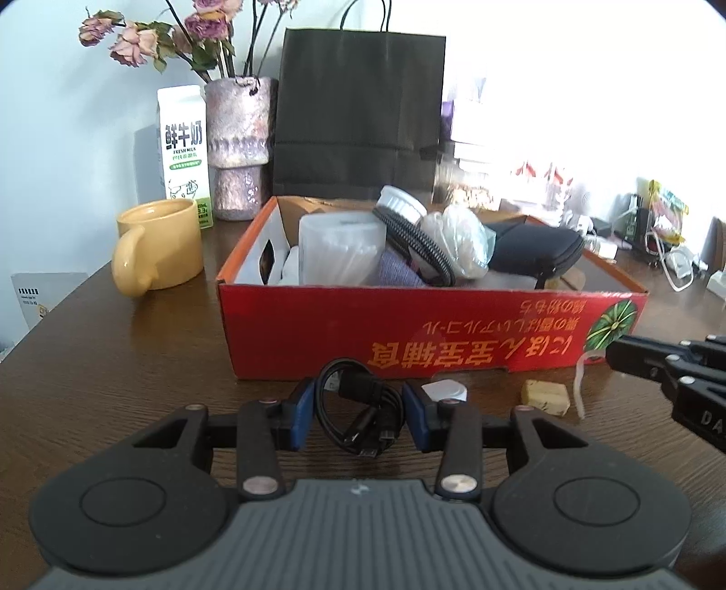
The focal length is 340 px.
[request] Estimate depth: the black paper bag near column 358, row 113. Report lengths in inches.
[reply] 18.1 in
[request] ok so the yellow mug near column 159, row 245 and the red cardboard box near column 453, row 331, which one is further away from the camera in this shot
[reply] the yellow mug
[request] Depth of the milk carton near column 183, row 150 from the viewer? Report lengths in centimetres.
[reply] 41.6 cm
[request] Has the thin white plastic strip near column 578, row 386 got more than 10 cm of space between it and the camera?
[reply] yes
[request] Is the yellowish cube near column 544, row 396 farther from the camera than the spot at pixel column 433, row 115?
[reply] no
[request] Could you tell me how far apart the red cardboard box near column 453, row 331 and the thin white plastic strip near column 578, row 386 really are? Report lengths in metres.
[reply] 0.115 m
